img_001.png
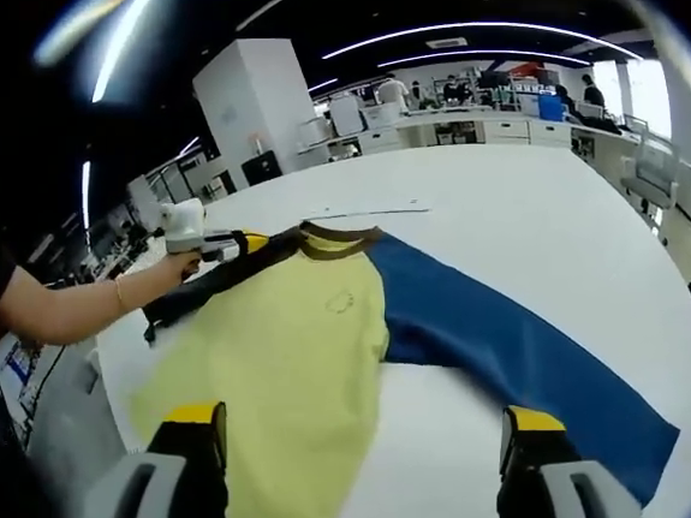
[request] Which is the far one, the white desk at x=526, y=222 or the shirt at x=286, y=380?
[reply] I'd go with the white desk.
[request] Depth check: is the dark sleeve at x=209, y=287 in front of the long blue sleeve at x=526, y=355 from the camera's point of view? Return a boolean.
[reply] false
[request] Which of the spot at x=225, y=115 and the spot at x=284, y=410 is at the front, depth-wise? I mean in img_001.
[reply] The spot at x=284, y=410, by the look of it.
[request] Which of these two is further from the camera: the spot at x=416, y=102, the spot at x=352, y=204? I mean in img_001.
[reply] The spot at x=416, y=102.
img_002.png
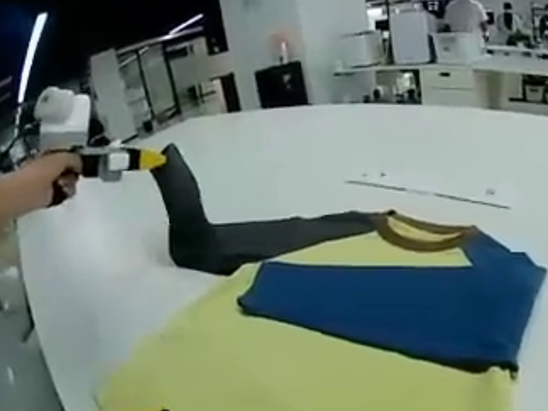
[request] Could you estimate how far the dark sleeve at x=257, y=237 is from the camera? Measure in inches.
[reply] Roughly 20.5in.
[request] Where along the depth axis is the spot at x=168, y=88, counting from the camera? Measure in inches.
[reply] It's 231.0in away.
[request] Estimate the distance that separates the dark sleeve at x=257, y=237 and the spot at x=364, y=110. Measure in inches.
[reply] That's roughly 30.7in.
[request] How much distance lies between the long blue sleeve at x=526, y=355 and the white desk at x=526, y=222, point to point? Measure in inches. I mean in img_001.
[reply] 9.7in or so.
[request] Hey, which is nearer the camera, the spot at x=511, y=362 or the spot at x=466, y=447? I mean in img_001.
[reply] The spot at x=466, y=447, it seems.
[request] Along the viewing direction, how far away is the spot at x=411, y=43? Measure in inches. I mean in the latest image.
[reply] The depth is 85.4in.
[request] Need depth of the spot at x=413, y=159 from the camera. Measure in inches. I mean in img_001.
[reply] I'd estimate 30.2in.
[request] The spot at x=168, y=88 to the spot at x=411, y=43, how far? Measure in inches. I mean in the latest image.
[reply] I get 185.8in.
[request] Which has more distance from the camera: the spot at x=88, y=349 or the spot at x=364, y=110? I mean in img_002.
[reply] The spot at x=364, y=110 is the more distant one.
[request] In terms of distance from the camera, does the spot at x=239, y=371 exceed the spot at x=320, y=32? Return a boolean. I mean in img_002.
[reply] false
